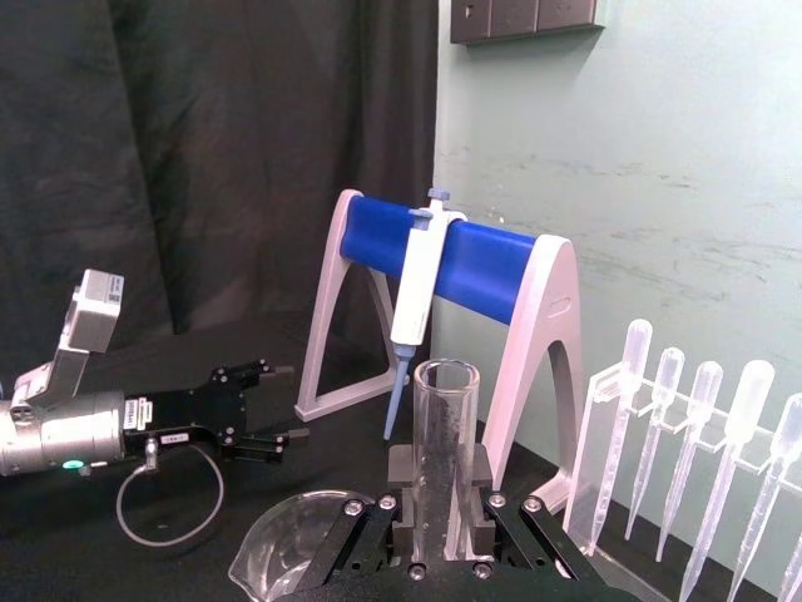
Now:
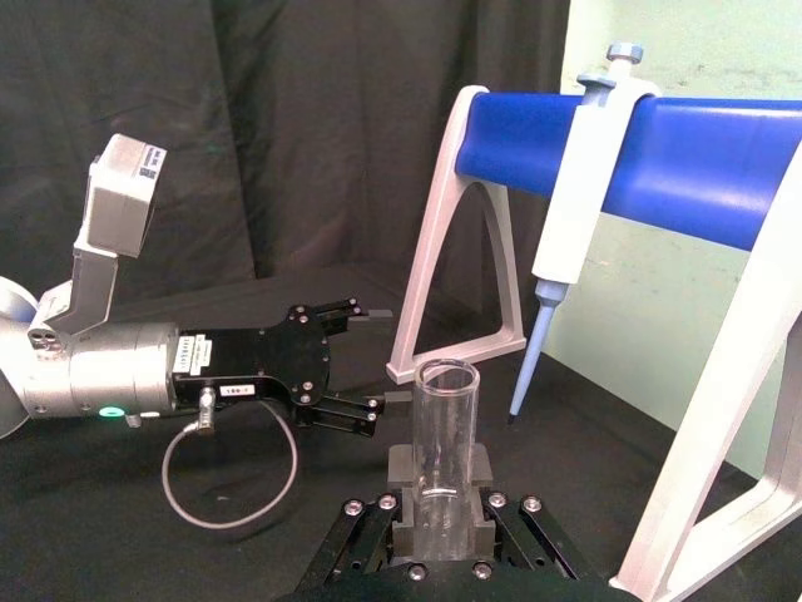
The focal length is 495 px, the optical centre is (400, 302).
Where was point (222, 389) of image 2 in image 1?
[162, 438]
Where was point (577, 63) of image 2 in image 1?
[445, 144]
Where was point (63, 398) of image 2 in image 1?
[35, 456]
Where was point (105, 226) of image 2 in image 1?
[86, 335]
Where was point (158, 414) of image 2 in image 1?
[106, 463]
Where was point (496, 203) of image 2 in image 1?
[375, 275]
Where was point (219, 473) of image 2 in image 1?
[158, 507]
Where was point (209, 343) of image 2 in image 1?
[150, 404]
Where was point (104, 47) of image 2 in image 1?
[30, 141]
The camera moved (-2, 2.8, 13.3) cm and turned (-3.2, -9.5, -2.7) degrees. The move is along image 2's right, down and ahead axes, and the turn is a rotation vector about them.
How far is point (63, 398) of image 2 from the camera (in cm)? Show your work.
Match in image 1: (35, 456)
Lens distortion: small
Corrected for the turn = (35, 456) rotated by (3.2, 9.5, 2.7) degrees = (147, 399)
Parallax in x = 147 - 63 = 84 px
Pixels from centre = 147 - 400 = -253 px
Depth = (focal length * move right - pixels from centre * move ahead) / parallax = (495 * (-2) - (-253) * 13.3) / 84 = (-990 - (-3364.9)) / 84 = 2374.9 / 84 = 28.3 cm
